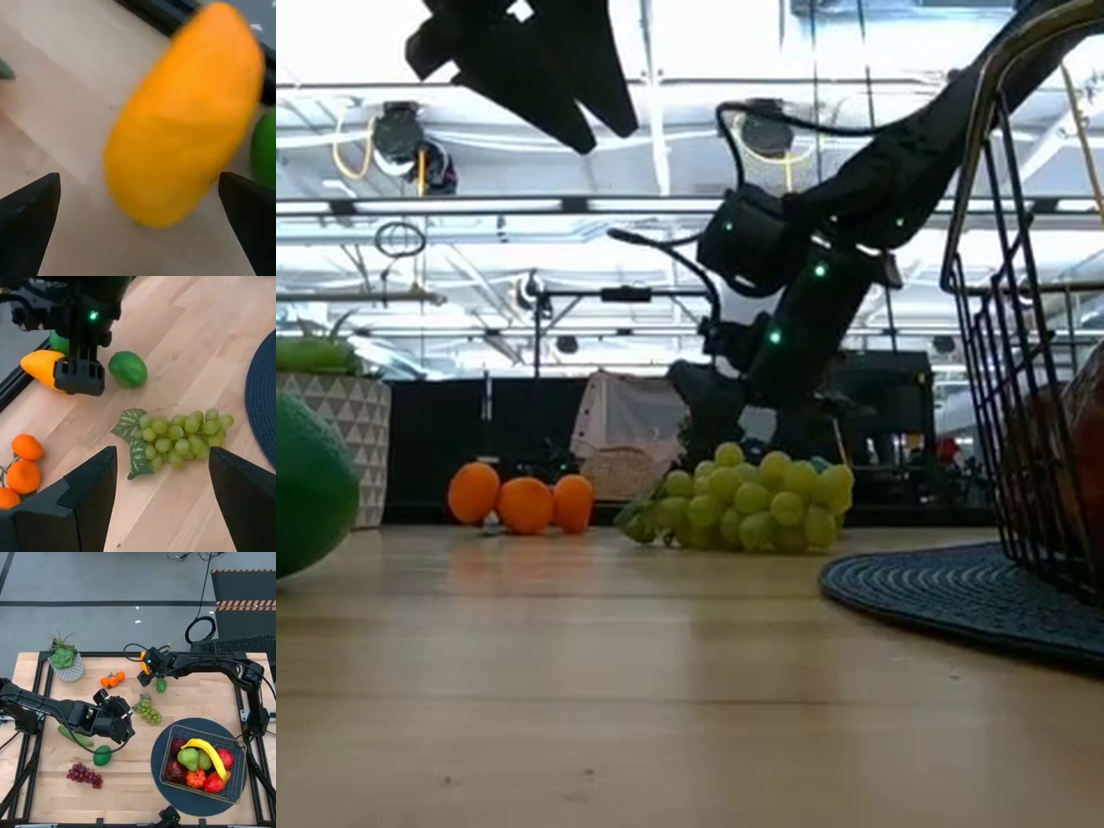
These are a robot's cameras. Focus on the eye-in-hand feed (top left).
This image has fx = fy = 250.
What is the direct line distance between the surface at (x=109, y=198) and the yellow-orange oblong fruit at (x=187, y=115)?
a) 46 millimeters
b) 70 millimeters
b
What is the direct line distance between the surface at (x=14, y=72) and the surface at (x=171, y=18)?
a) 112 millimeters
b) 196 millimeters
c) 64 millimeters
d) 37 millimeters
a
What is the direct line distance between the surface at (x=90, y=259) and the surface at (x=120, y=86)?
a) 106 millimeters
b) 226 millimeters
a
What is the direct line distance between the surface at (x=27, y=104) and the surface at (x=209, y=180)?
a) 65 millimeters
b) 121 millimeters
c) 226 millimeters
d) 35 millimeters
b
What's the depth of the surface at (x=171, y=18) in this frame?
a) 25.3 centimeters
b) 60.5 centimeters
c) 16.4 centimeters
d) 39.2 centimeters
c
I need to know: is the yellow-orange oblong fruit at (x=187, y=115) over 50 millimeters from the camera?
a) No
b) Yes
b
